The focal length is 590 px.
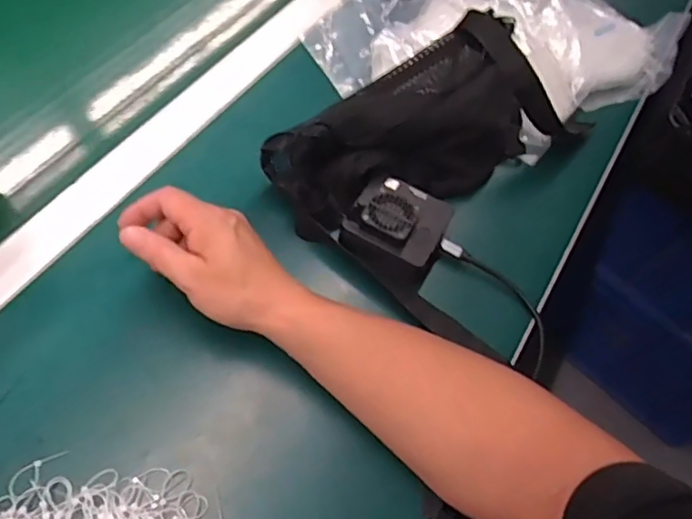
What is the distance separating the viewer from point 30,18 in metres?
0.713

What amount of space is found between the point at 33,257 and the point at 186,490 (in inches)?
9.21

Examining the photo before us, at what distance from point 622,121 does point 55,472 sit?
1.922 ft

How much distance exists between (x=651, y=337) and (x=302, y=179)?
0.859 m

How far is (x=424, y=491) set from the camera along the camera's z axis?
40.8 cm

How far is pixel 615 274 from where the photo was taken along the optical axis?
101.6cm

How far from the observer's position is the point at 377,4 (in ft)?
2.129

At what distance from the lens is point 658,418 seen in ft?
3.947

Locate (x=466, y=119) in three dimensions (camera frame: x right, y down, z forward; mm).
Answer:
(108, -125, 524)

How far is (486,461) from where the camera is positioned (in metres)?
0.380

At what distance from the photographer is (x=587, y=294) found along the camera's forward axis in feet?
3.649

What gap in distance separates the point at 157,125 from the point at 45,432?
28.3 cm

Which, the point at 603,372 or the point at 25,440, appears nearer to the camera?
the point at 25,440

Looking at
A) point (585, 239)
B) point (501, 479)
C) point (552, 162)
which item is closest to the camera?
point (501, 479)

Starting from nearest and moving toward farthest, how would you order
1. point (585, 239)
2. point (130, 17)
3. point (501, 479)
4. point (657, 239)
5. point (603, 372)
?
1. point (501, 479)
2. point (130, 17)
3. point (657, 239)
4. point (585, 239)
5. point (603, 372)

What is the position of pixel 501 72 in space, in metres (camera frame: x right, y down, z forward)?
(0.139, -0.167, 0.524)

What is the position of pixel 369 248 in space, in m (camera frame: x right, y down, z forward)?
(0.019, -0.009, 0.472)

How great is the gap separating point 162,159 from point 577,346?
0.999m

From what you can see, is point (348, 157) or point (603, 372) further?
point (603, 372)

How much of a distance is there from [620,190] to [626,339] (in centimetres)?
38.7

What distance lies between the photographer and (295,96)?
57.9 centimetres

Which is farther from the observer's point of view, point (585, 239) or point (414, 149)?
point (585, 239)

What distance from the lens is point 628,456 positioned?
365 millimetres
